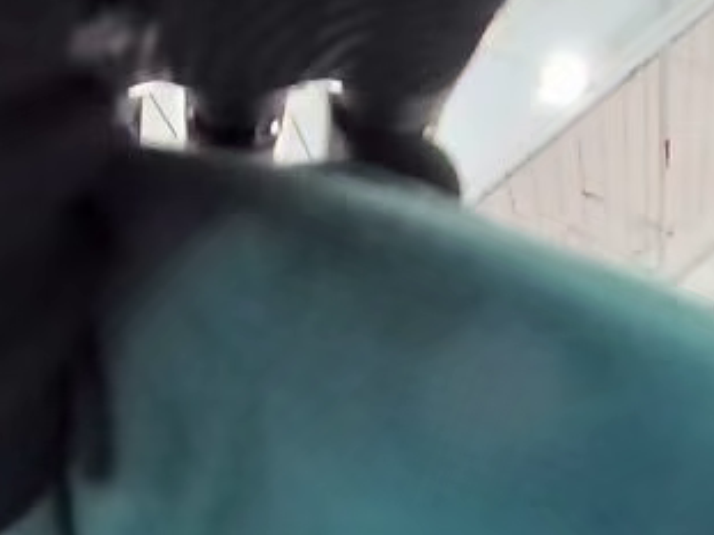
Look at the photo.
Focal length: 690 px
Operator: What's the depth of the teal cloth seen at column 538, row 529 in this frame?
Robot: 6.2 centimetres
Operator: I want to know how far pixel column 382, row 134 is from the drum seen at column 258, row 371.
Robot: not in view
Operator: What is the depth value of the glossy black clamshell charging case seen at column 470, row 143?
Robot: no glossy black clamshell charging case in view
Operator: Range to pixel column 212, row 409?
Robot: 7.2 centimetres
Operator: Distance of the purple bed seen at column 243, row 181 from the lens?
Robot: no purple bed in this image
